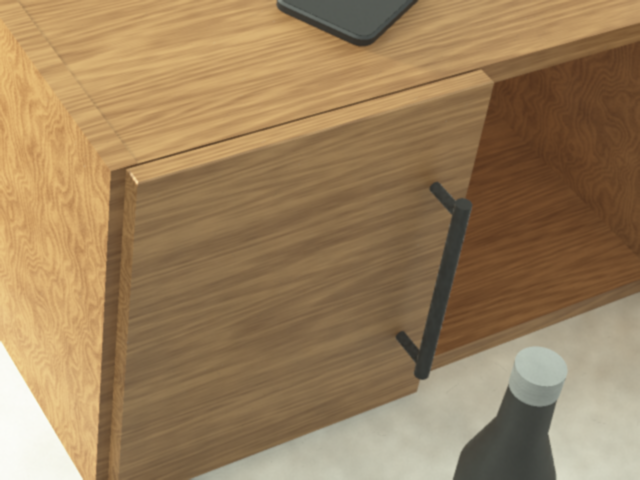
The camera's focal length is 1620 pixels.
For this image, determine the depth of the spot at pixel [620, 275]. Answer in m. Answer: around 1.29 m
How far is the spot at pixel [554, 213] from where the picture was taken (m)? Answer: around 1.34 m
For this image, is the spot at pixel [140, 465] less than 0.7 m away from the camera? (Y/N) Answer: N
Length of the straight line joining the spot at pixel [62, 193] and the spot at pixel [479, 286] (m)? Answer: around 0.41 m
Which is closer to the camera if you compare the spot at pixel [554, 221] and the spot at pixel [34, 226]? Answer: the spot at pixel [34, 226]
